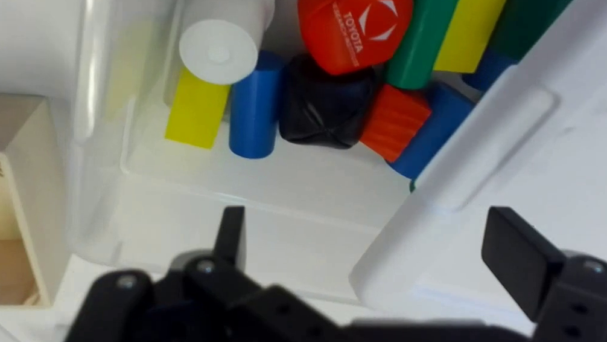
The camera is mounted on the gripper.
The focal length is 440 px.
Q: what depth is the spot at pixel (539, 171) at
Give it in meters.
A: 0.188 meters
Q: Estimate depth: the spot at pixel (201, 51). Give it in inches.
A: 8.3 inches
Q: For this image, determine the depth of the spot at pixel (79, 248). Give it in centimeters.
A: 20.4 centimeters
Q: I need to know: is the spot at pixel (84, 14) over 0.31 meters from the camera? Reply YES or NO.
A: NO
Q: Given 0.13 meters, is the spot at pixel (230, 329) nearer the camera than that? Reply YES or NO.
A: YES
